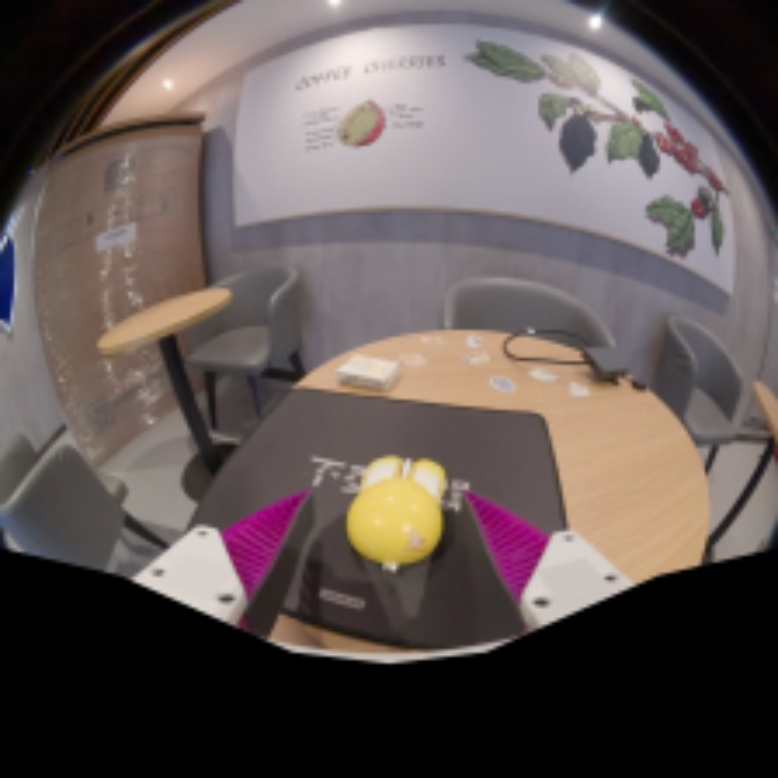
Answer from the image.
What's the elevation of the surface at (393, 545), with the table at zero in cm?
It's 3.5 cm up.
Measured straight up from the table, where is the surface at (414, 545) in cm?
It's 3.4 cm up.
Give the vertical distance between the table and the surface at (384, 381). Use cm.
It's 1.6 cm up.
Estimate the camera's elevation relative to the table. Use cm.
The camera is at 19.2 cm.
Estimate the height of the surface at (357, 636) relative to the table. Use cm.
It's 0.0 cm up.
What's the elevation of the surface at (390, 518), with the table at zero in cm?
Its height is 4.6 cm.
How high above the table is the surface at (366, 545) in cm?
It's 3.0 cm up.
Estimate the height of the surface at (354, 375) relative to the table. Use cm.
It's 1.6 cm up.
